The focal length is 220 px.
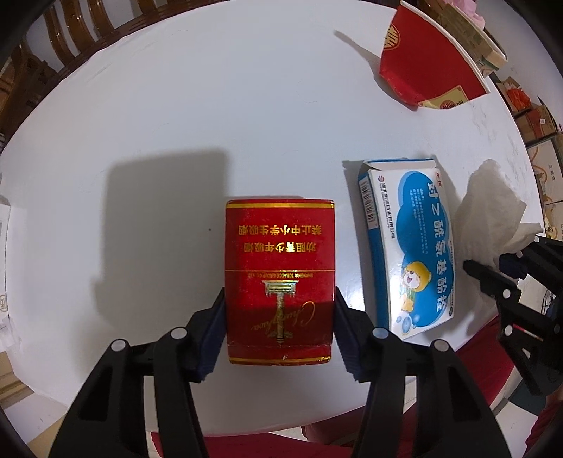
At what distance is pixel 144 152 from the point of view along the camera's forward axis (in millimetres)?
129

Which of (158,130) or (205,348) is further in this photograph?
(158,130)

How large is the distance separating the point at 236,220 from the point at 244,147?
5.9cm

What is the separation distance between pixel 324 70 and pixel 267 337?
0.199 m

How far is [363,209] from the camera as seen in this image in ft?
0.442

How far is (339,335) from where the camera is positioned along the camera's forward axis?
0.093 m

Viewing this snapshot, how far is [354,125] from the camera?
5.44 inches

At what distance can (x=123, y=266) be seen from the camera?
124 millimetres

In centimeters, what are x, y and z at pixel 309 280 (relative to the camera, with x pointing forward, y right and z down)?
(10.2, 1.4, 2.1)

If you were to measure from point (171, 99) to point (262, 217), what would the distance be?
0.433 ft

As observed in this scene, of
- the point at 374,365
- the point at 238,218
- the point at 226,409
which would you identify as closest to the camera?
the point at 374,365

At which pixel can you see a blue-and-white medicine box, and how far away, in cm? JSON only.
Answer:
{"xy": [407, 242], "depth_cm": 11.7}

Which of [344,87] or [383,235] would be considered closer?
[383,235]

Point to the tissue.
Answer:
(493,207)

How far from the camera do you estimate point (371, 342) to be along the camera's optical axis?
0.072 metres

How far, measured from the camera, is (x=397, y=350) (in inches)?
2.52

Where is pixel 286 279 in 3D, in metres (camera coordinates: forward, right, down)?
(0.102, 0.003, 0.020)

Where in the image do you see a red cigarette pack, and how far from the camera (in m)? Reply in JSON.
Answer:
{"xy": [280, 267], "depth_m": 0.102}

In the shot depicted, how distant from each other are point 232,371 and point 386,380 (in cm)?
11.0

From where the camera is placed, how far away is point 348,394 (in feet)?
0.422
